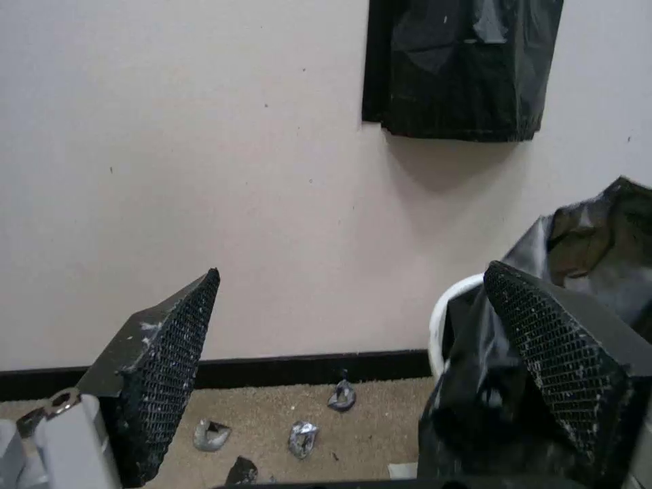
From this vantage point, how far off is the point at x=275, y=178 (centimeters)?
56.7
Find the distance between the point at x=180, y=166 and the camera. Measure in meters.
0.550
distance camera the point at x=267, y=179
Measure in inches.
22.3
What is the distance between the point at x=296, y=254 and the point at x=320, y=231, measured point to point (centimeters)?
5.6
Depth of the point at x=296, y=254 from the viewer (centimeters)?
61.2
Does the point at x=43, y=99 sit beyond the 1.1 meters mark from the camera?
No.
